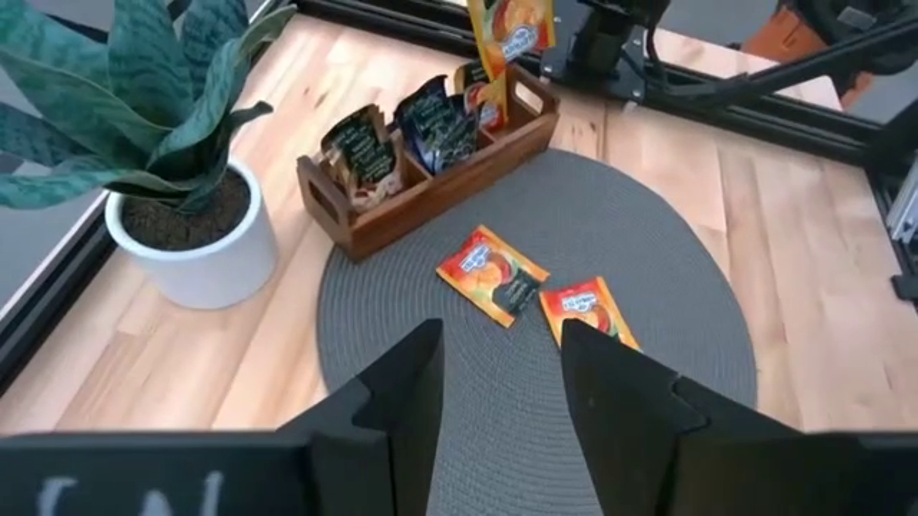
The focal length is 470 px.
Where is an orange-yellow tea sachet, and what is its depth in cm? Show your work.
Position in the image: (495, 277)
Opposite edges: (461, 249), (529, 302)
Size in the image = sqrt((529 - 461)**2 + (302 - 249)**2) = 86 px
Physical size ~ 7.3 cm
Distance from the camera = focal length * physical size / size in the image = 470 * 7.3 / 86 = 39.9 cm
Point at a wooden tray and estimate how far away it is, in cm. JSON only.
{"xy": [362, 231], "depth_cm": 35.5}
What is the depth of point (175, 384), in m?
0.315
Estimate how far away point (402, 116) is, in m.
0.389
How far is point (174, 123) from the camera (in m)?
0.257
